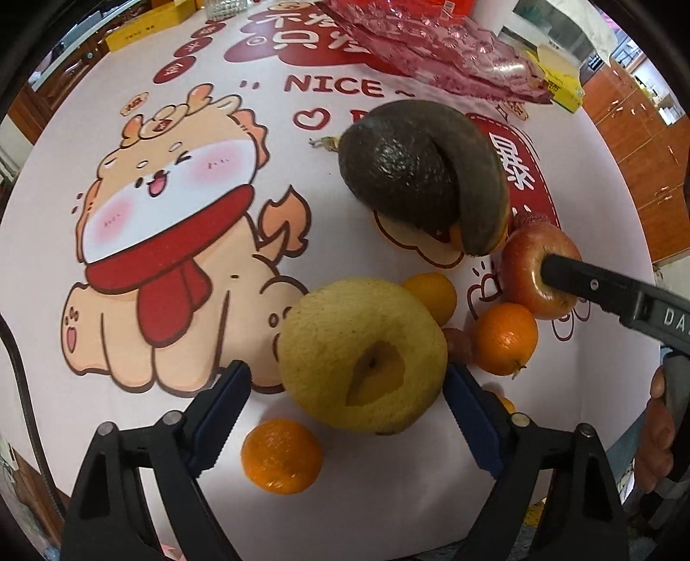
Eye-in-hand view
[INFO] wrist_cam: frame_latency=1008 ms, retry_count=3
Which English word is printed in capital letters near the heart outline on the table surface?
NICE
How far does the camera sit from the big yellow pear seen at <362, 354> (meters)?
0.088
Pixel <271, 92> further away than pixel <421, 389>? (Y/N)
Y
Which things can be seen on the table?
Orange citrus fruits, a red apple, a big yellow fruit, dark produce, a pink dish
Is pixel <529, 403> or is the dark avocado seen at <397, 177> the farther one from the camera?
pixel <529, 403>
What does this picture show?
A gripper reaches over a table with a cartoon-printed surface, where various fruits and a glossy pink dish are set out.
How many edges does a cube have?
Twelve edges
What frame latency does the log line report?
The reported frame latency is 1008 ms.
